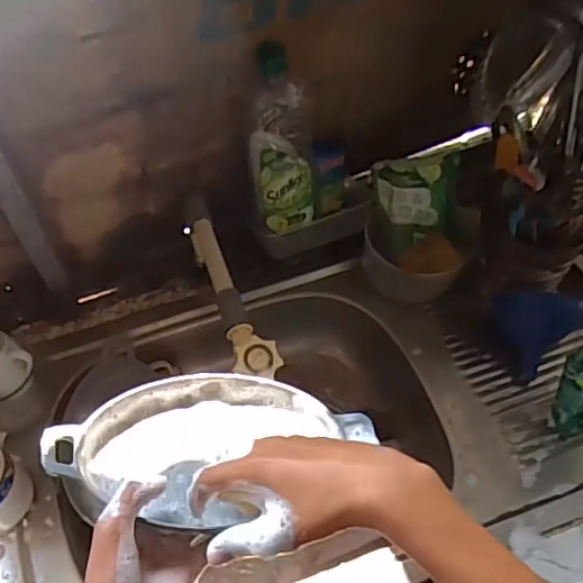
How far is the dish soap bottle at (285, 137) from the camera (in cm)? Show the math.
Edges: (269, 40), (284, 234)
Real span ≈ 23.0 cm
Span in the image = sqrt((284 - 269)^2 + (234 - 40)^2) = 195 px
Focal length ≈ 630 px
Distance from the camera = focal length * real span / span in the image = 630 * 23.0 / 195 = 74.3 cm
